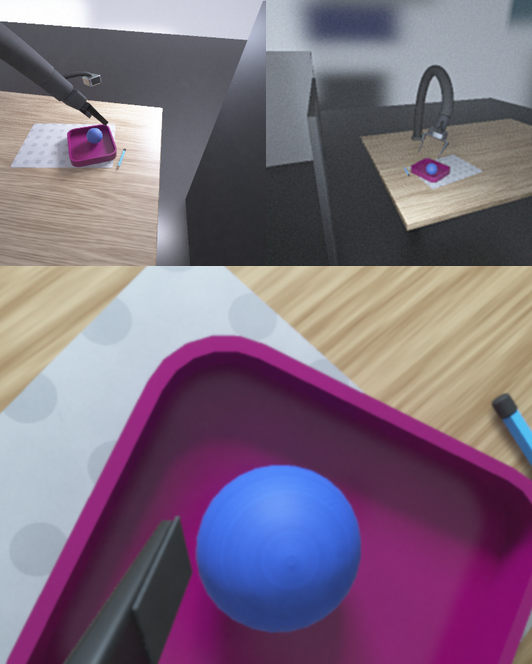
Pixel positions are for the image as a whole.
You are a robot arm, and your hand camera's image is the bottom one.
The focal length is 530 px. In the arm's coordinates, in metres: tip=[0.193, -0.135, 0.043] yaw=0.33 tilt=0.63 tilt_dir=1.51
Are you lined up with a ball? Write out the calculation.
Ball: pixel (278, 548)
Where the gripper would land, going straight down: (344, 518)
Error right in the picture ~ -0.023 m
Error up in the picture ~ -0.008 m
Picture right, in the arm's axes = (cos(yaw), sin(yaw)) = (cos(0.33), sin(0.33)) = (0.946, 0.324)
Picture up, in the arm's axes = (-sin(yaw), cos(yaw)) = (-0.324, 0.946)
Move = error right * picture right + error up * picture up = -0.023 * (0.946, 0.324) + (-0.008) * (-0.324, 0.946) = (-0.019, -0.015) m
Goal = tip + move = (0.193, -0.135) + (-0.019, -0.015) = (0.174, -0.150) m
Length of the move = sqrt((-0.019)**2 + (-0.015)**2) = 0.024 m
Lined up (within 0.02 m)? 0.024 >= 0.02, so no
